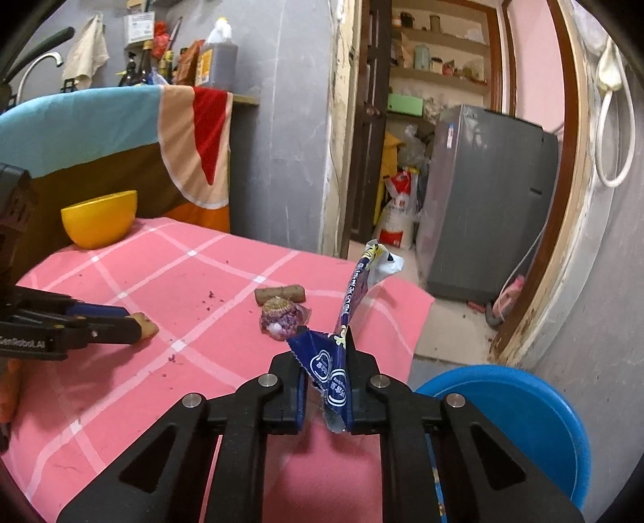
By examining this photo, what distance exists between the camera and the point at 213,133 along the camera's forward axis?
17.56 inches

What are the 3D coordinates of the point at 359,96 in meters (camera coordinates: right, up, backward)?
(0.107, 0.465, -0.546)

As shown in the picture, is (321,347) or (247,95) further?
(247,95)

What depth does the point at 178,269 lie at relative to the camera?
23.7 centimetres

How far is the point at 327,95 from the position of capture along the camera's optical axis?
499mm

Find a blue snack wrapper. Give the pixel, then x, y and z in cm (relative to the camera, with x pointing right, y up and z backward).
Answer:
[337, 365], at (0.6, -3.2, -7.8)

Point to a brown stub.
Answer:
(282, 296)

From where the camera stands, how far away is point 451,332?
856mm

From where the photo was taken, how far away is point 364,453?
0.09 m

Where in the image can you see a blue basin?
(523, 402)

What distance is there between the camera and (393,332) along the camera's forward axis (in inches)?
7.01

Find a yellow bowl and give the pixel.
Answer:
(100, 219)

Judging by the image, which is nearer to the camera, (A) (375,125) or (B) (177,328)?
(B) (177,328)

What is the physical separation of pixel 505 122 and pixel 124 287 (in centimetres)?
114.1

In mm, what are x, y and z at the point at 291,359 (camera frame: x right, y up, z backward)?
(-11, -35, -91)

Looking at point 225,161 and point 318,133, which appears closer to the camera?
point 225,161

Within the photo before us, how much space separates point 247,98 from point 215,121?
0.487ft

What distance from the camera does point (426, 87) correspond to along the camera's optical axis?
1.30m

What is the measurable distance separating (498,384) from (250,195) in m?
0.73

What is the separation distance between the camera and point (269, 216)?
0.71 meters

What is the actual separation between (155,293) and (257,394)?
0.617ft
